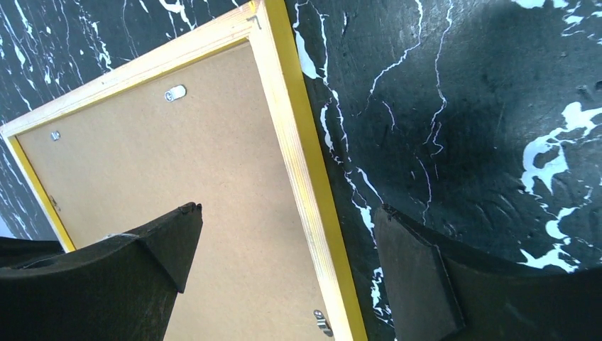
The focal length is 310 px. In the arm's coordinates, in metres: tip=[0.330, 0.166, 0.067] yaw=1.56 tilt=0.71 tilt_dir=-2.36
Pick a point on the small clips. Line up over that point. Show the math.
Small clips: at (174, 92)
Going straight down, the gripper lands at: (319, 183)
Gap right in the image ≈ -0.114 m
Gap up in the image ≈ 0.043 m
Image right, in the arm's axes = (cos(yaw), sin(yaw)) = (cos(1.56), sin(1.56)) = (0.011, 1.000)
Image up, in the arm's axes = (-sin(yaw), cos(yaw)) = (-1.000, 0.011)
Move = gap right × image right + gap up × image up = -0.114 × (0.011, 1.000) + 0.043 × (-1.000, 0.011) = (-0.044, -0.114) m
Target = tip + move = (0.330, 0.166) + (-0.044, -0.114) = (0.286, 0.052) m
Distance to move = √((-0.044)² + (-0.114)²) = 0.122 m
Lined up before moving (within 0.02 m)? 0.122 ≥ 0.02, so no
